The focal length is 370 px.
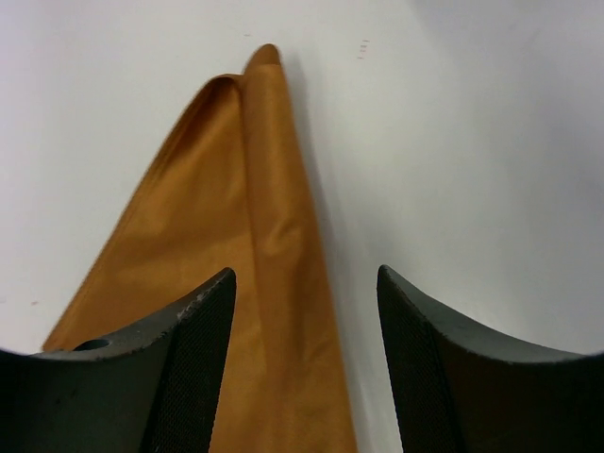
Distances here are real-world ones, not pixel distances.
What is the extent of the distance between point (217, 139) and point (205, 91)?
0.099 ft

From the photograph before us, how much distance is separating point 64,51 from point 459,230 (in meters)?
0.330

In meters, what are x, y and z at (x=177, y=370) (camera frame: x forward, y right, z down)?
(0.087, -0.030, 0.034)

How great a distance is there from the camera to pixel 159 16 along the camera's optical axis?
278 millimetres

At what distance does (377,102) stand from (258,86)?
0.232 ft

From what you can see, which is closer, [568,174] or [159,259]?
[568,174]

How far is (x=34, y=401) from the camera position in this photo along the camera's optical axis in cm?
4.7

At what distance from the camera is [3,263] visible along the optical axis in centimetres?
26.8

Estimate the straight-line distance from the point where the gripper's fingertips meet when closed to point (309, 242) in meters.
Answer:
0.036

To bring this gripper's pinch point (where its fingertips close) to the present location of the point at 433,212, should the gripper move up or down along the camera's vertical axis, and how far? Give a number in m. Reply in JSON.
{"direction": "up", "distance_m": 0.027}

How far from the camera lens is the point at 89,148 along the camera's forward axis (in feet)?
0.884

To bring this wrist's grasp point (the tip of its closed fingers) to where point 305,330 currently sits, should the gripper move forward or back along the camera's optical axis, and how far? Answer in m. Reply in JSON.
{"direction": "forward", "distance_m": 0.021}

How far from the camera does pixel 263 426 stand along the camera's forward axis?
0.196 m

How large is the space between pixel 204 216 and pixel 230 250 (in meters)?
0.029

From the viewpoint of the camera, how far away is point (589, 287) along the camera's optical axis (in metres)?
0.173

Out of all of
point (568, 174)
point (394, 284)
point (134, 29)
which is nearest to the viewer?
point (394, 284)

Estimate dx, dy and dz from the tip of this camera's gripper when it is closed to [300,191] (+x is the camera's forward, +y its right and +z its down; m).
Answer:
(0.042, -0.002, -0.038)

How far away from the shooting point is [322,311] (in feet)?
0.573

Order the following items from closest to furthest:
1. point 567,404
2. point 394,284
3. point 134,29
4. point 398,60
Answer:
point 567,404, point 394,284, point 398,60, point 134,29

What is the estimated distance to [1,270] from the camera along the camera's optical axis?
267 mm

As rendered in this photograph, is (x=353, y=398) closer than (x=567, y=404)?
No

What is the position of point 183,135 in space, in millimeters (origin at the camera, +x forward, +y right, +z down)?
(240, -81, -60)

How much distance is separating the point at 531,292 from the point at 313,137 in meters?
0.144

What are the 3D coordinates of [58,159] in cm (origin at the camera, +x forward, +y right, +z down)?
(27.5, -18.6, -5.1)

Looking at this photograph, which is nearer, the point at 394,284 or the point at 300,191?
the point at 394,284

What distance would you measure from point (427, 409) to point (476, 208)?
0.134m

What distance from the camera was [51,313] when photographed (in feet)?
0.814
